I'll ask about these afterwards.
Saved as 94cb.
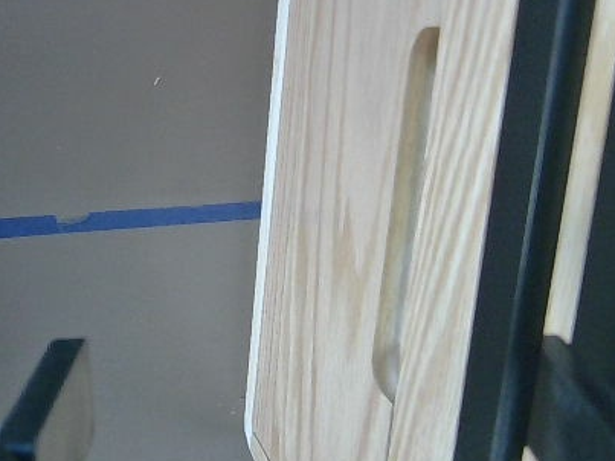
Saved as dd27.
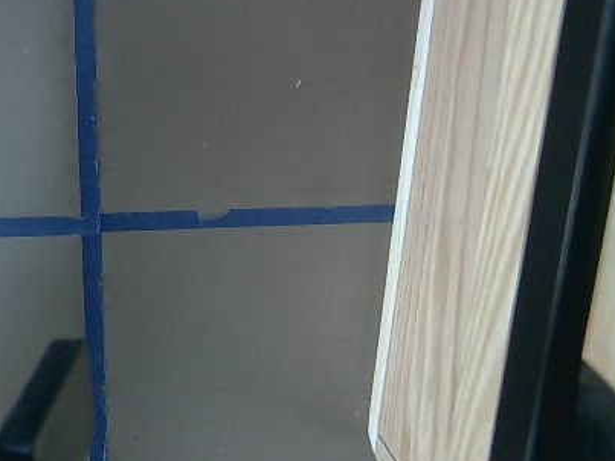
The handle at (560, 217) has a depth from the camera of 0.117 m.
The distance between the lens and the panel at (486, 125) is 0.293 m.
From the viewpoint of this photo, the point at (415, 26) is 0.369 m away.
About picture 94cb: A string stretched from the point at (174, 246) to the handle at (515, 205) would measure 0.265 m.
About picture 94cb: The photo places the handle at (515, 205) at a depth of 0.129 m.
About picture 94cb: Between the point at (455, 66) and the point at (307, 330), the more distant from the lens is the point at (307, 330).
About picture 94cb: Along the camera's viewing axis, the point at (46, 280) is 0.352 m out.
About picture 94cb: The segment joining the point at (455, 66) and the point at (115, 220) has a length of 0.212 m.
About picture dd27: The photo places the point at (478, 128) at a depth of 0.301 m.
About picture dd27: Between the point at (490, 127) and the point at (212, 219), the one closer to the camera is the point at (490, 127).
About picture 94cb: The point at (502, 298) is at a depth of 0.132 m.
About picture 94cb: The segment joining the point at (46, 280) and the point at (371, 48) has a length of 0.203 m.
